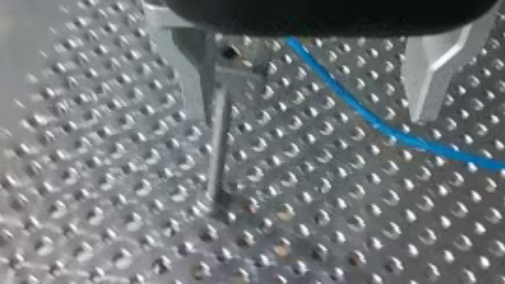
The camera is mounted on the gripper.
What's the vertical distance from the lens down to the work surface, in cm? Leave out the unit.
29
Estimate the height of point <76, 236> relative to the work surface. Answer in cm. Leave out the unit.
0
